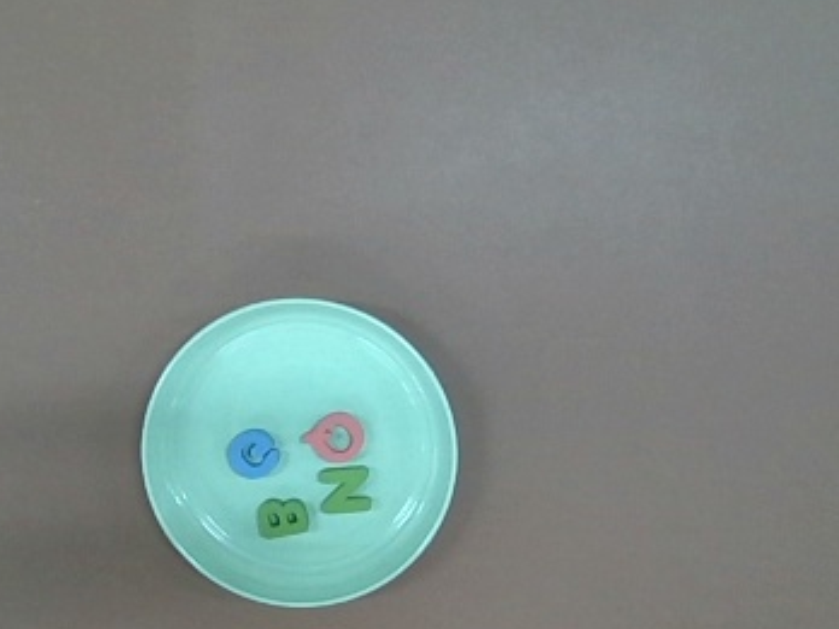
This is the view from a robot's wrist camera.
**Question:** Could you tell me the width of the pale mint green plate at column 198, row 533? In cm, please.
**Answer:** 20.0cm

